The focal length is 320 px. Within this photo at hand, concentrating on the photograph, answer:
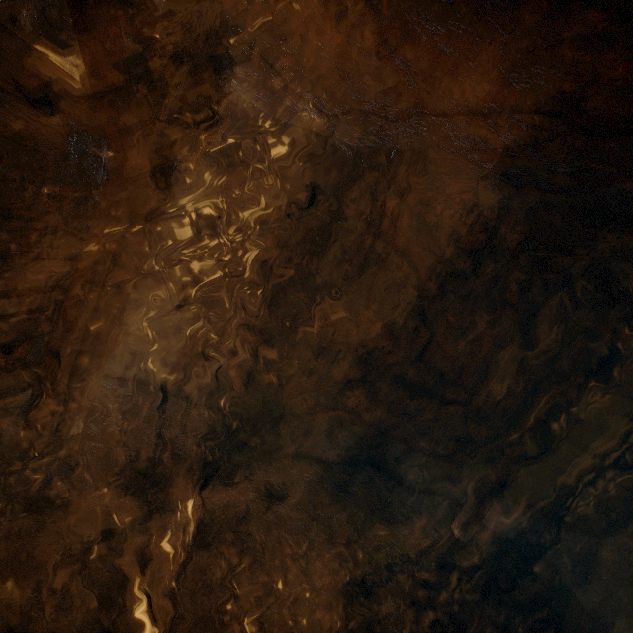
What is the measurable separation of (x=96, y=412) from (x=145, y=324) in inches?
57.7

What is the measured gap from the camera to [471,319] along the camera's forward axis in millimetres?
4734

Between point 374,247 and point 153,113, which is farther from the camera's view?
point 374,247

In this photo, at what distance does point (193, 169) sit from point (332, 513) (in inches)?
181

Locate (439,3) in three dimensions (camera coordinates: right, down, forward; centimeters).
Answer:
(67, -169, 171)

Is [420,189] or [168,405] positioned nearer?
[420,189]

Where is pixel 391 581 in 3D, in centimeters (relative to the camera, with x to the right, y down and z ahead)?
(89, 316, 378)

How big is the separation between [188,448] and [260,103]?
4.69 meters

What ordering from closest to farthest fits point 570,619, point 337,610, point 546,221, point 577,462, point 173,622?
point 173,622
point 337,610
point 546,221
point 570,619
point 577,462

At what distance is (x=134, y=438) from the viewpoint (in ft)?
13.2

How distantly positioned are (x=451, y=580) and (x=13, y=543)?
4.58m

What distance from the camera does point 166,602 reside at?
2.49m

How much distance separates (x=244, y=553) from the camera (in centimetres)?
307

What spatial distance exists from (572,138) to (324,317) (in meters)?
3.33

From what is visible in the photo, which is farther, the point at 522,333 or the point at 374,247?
the point at 522,333

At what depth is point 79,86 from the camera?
2109mm

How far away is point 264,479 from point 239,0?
4.93 m

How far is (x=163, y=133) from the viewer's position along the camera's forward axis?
2.95 m

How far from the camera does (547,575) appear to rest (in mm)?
4992

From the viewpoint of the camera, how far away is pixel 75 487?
3.03 metres

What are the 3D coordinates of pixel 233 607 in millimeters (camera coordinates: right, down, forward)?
(-695, 2450, 2662)

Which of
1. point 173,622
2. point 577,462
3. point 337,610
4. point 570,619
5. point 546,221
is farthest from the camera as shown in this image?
point 577,462

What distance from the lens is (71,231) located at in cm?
281
